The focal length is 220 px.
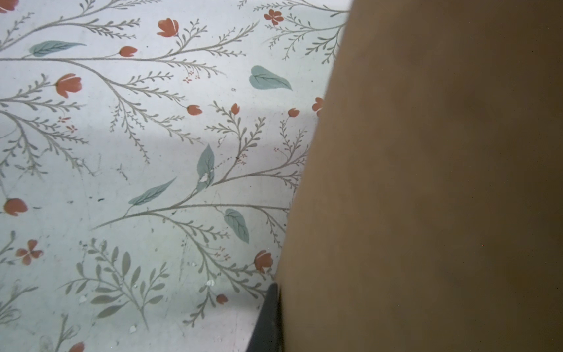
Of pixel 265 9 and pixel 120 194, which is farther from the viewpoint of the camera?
pixel 265 9

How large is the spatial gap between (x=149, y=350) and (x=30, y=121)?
0.15m

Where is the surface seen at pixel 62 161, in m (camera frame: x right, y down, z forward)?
(-0.133, -0.008, 0.137)

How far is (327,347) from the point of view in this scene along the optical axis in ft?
0.16

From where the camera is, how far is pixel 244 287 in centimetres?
13.6

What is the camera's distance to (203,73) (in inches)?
6.28

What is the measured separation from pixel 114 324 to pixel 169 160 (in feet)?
0.29

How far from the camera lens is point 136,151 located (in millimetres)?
143

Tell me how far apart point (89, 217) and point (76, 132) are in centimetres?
5.2

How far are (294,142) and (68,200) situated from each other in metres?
0.14

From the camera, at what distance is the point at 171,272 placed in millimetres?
133

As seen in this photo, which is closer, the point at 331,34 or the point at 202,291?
the point at 202,291

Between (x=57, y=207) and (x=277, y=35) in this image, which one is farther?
(x=277, y=35)

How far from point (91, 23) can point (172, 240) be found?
0.15m

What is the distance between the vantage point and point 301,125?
161 millimetres

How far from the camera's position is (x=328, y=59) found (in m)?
0.17

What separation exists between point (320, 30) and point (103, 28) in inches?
6.32

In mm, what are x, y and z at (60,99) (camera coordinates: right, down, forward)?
(-142, -46, 143)

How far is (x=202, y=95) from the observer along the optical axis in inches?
6.15

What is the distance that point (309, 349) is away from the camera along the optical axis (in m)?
0.06

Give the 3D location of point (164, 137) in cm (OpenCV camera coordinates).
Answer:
(-7.7, -2.4, 14.7)
